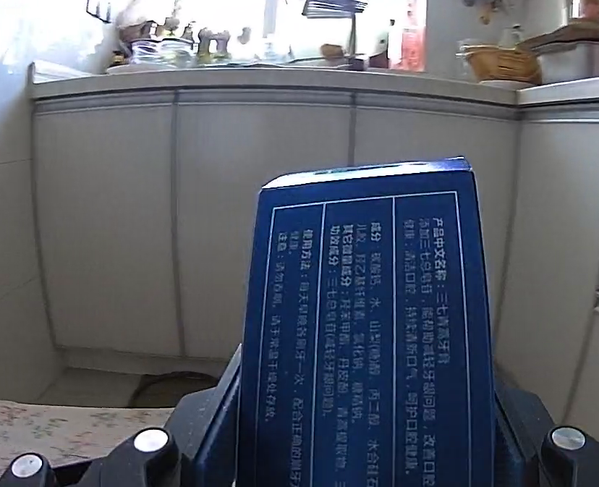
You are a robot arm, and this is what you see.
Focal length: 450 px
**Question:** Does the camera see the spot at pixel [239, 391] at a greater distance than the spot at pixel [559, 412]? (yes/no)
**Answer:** no

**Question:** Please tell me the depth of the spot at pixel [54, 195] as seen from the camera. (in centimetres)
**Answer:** 99.2

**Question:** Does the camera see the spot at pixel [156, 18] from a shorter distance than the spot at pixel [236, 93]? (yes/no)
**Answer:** no

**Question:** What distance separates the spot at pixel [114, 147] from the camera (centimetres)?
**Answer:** 96.4

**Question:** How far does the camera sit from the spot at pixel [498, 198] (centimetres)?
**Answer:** 97.6

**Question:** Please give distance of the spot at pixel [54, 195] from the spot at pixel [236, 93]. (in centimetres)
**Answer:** 51.9

